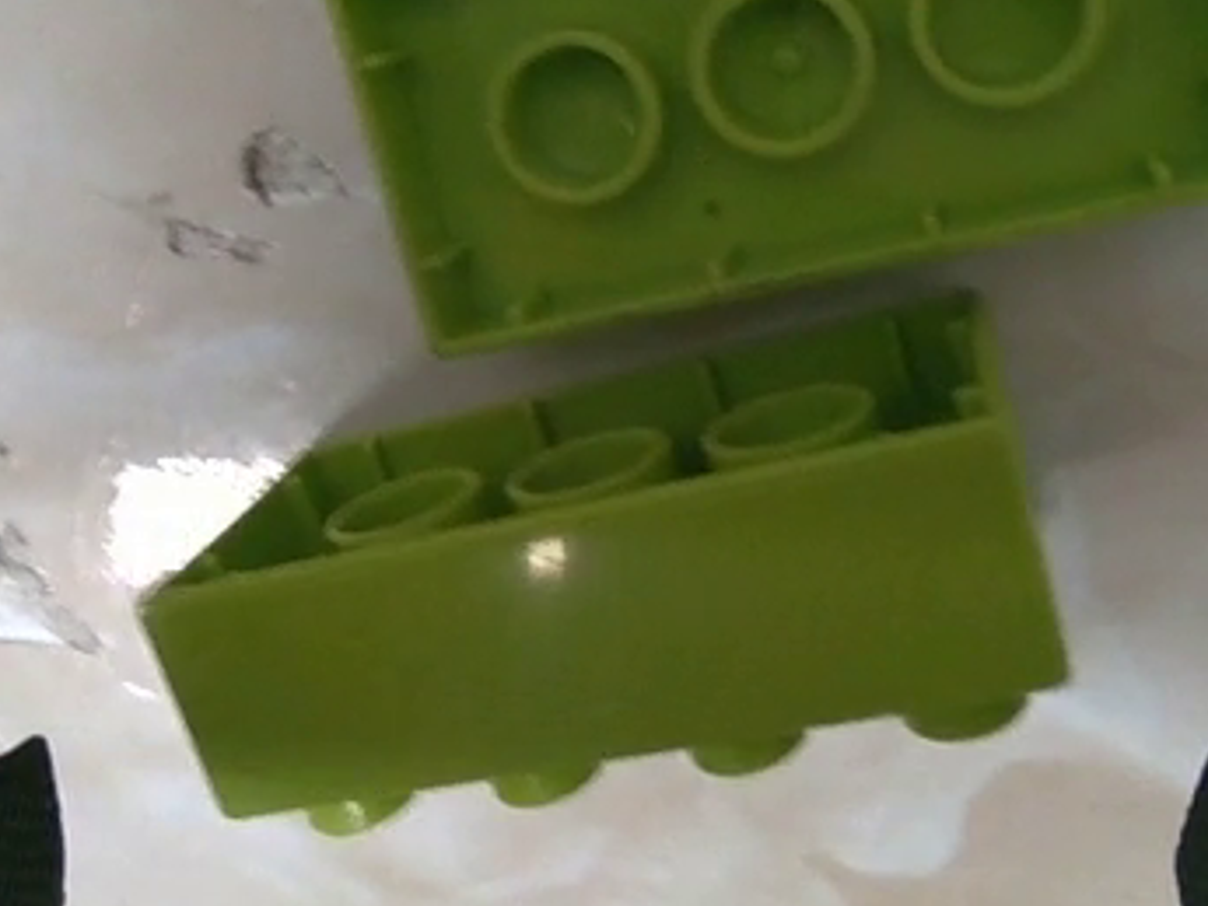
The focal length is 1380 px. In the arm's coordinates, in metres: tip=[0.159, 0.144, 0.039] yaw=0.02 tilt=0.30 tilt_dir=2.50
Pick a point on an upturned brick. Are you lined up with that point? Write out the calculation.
Upturned brick: at (814, 40)
Going straight down, the gripper lands at: (623, 804)
Gap right in the picture: about 0.009 m
Gap up in the picture: about 0.051 m
Picture right, in the arm's axes = (cos(yaw), sin(yaw)) = (cos(0.02), sin(0.02)) = (1.000, 0.020)
Picture up, in the arm's axes = (-sin(yaw), cos(yaw)) = (-0.020, 1.000)
Move = gap right * picture right + gap up * picture up = 0.009 * (1.000, 0.020) + 0.051 * (-0.020, 1.000) = (0.008, 0.051) m
Target = tip + move = (0.159, 0.144) + (0.008, 0.051) = (0.167, 0.195) m
Distance to move = sqrt(0.008^2 + 0.051^2) = 0.052 m
Lined up (within 0.02 m)? 0.052 >= 0.02, so no
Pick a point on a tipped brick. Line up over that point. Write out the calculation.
Tipped brick: at (607, 589)
Going straight down, the gripper lands at: (623, 804)
Gap right in the picture: about -0.002 m
Gap up in the picture: about 0.016 m
Picture right, in the arm's axes = (cos(yaw), sin(yaw)) = (cos(0.02), sin(0.02)) = (1.000, 0.020)
Picture up, in the arm's axes = (-sin(yaw), cos(yaw)) = (-0.020, 1.000)
Move = gap right * picture right + gap up * picture up = -0.002 * (1.000, 0.020) + 0.016 * (-0.020, 1.000) = (-0.002, 0.016) m
Target = tip + move = (0.159, 0.144) + (-0.002, 0.016) = (0.157, 0.160) m
Distance to move = sqrt((-0.002)^2 + 0.016^2) = 0.016 m
Already lined up (within 0.02 m)? 0.016 < 0.02, so yes
